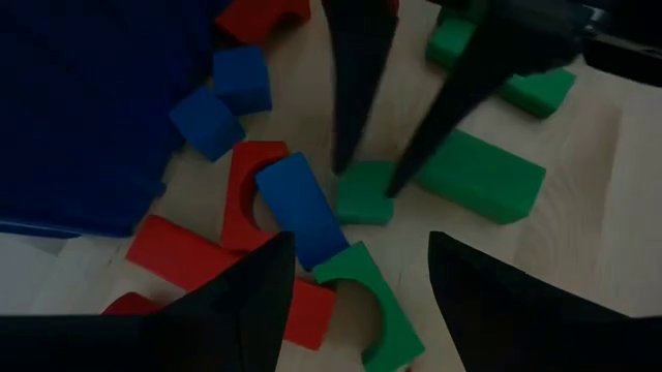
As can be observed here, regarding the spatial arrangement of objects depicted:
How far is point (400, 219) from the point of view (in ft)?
0.655

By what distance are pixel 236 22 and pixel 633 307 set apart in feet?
0.933

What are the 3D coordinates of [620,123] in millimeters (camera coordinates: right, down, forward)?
(182, -42, 210)

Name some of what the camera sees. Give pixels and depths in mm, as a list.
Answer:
- green arch block (391, 316): 160 mm
- small green block (364, 196): 179 mm
- red arch (243, 186): 183 mm
- blue wedge (300, 207): 187 mm
- long green block (481, 177): 176 mm

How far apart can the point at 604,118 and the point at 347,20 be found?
19.4cm

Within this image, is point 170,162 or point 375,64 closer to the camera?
point 375,64

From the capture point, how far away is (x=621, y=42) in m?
0.106

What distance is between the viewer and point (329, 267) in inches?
6.54

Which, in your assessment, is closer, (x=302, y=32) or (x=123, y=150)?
(x=123, y=150)

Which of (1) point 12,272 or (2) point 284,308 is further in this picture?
(1) point 12,272

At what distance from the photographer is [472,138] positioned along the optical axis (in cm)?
18.2

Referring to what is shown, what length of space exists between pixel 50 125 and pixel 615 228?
285 mm

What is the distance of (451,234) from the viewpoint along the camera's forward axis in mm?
196

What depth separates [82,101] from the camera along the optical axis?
0.137 m

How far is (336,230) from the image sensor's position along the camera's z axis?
18.9 centimetres

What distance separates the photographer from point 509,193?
17.3 cm

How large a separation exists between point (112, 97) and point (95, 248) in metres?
0.104

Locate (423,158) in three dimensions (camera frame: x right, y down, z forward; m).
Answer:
(0.034, -0.012, 0.128)
